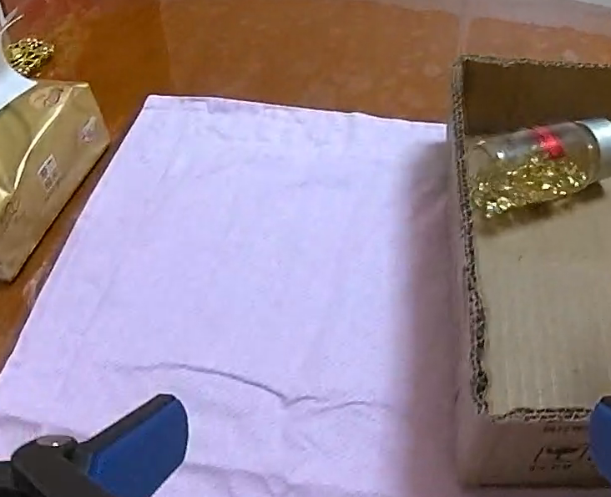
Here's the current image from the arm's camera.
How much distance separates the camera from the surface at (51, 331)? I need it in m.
0.334m

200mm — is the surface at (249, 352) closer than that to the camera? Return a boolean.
False

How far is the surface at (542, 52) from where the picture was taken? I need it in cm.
50.1cm

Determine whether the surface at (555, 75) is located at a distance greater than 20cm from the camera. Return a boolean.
True

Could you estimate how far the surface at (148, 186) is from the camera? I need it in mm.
406mm

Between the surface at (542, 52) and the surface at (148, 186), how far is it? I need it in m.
0.351m

